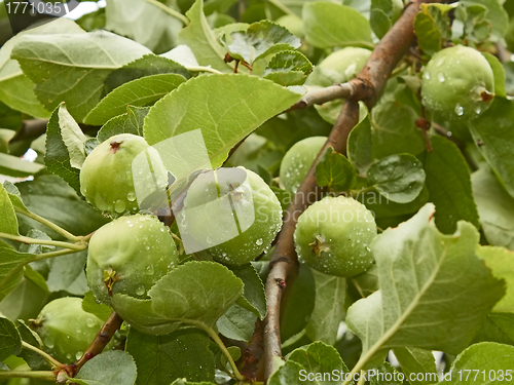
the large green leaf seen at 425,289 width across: 5.7 centimetres.
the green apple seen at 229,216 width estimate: 4.6 centimetres.
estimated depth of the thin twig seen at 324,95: 45.5 centimetres.
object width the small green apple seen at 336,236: 4.1 centimetres.
